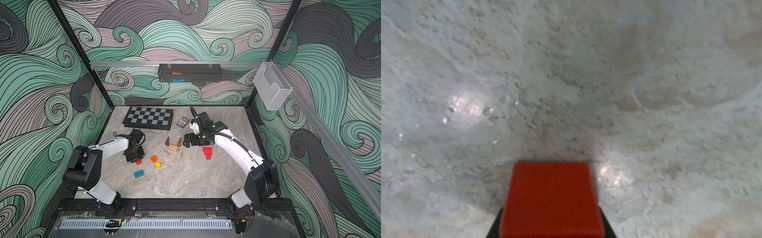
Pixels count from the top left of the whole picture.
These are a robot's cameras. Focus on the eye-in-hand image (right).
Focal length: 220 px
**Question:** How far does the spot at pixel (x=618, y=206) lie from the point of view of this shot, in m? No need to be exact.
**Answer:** 0.10 meters from the camera.

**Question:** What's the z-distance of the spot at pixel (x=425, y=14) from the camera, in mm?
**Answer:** 61 millimeters from the camera.

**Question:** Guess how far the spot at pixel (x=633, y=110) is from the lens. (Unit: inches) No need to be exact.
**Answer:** 3 inches, roughly.

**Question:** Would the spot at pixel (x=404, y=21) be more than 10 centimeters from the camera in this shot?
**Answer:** No.

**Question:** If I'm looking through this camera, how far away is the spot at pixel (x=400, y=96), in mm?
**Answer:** Roughly 72 millimeters.

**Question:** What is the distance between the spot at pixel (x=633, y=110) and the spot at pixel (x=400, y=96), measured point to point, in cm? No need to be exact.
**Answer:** About 8 centimeters, straight-line.

